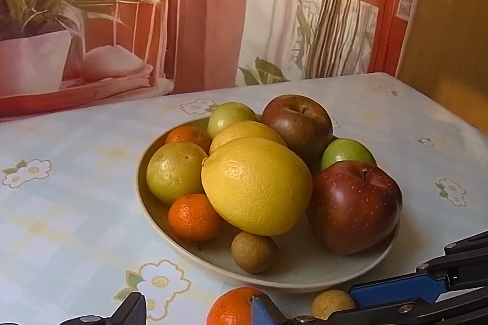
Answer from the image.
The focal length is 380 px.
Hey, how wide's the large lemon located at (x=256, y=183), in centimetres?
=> 6.0 cm
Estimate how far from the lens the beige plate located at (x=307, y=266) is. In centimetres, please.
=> 24.0 cm
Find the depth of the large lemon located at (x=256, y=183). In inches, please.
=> 7.8 in
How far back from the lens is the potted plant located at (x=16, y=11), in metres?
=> 0.383 m
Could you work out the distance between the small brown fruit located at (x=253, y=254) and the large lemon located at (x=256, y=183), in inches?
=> 1.8 in
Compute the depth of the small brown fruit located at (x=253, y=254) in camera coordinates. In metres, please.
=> 0.221 m
